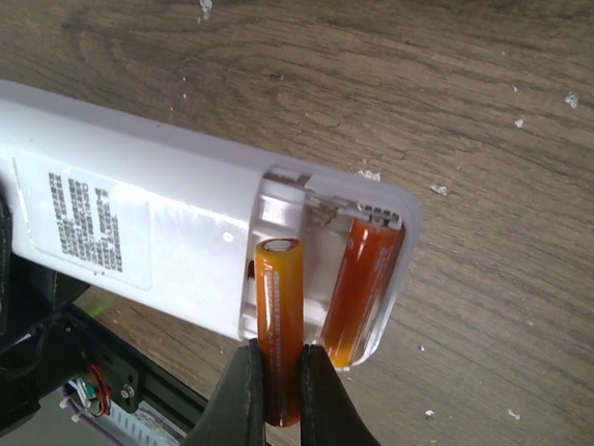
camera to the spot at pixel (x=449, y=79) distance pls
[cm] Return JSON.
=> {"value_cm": 21.6}
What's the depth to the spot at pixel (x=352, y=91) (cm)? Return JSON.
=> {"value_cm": 24.2}
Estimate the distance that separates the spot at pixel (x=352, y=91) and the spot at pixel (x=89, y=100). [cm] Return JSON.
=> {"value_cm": 23.8}
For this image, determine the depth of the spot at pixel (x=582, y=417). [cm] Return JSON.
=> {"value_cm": 23.1}
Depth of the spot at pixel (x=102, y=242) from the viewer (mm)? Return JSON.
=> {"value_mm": 108}
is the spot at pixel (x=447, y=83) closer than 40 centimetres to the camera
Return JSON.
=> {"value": true}
